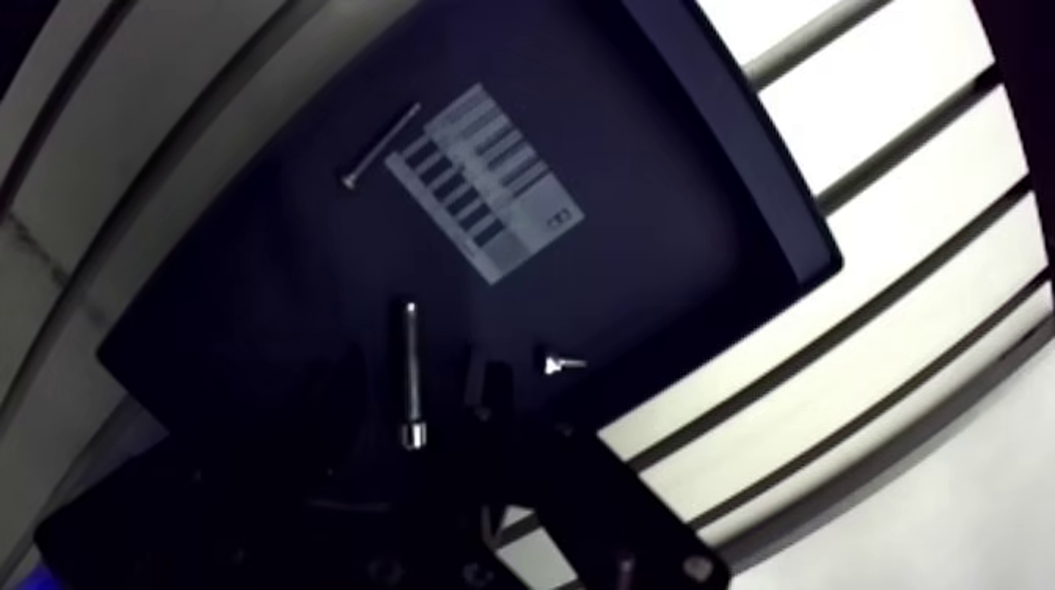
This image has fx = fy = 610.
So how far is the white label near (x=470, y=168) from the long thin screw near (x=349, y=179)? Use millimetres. 34
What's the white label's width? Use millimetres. 49
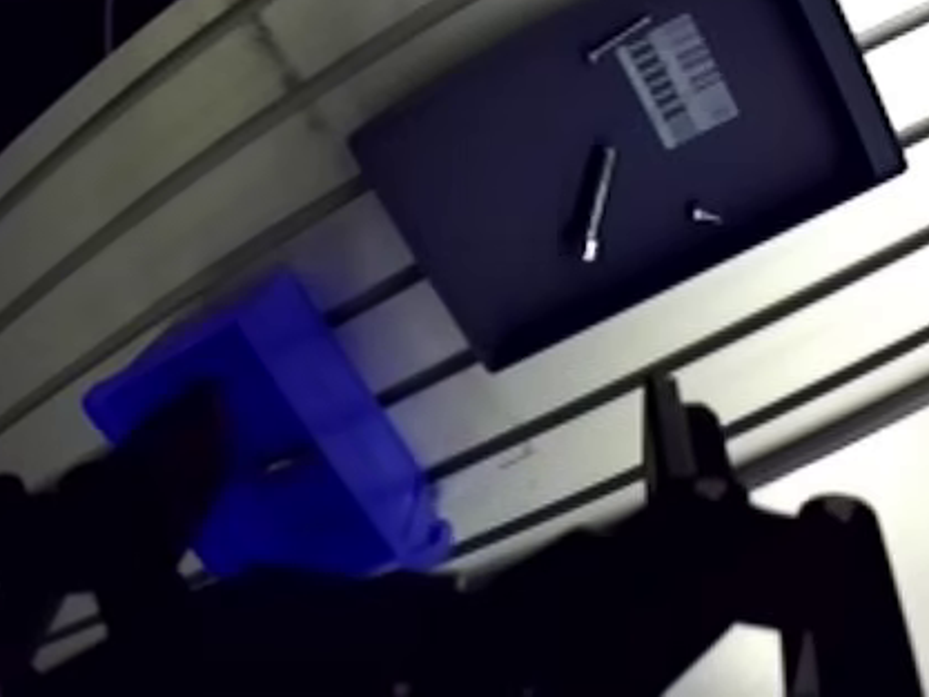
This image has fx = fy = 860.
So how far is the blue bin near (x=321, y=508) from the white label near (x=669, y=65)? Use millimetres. 295
